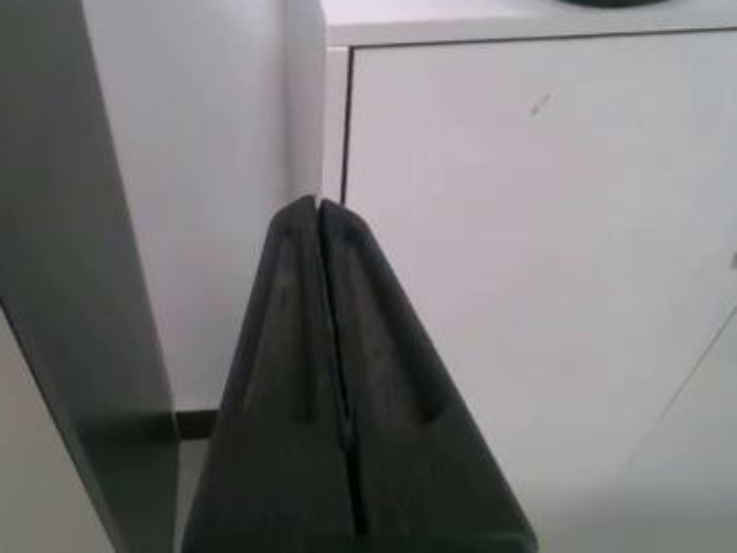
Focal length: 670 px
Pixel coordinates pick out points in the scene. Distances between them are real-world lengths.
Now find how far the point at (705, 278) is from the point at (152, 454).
Looks like 54.5 centimeters.
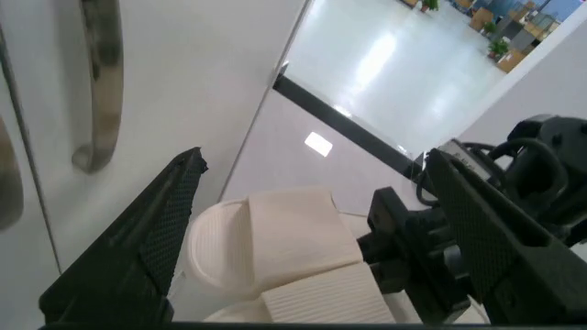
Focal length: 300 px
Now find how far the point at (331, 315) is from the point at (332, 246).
Looks like 5.1 centimeters.
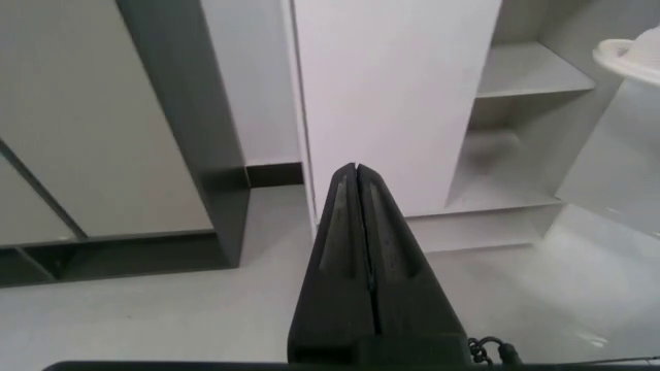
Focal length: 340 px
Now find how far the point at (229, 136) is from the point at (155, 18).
Looks like 30.7 centimeters.
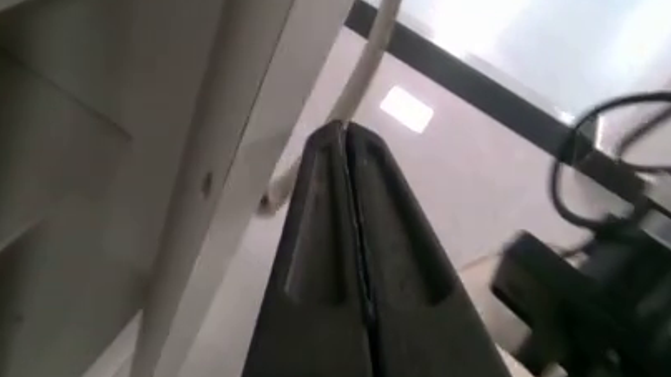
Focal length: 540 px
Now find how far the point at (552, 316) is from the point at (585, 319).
Looks like 1.4 centimeters.
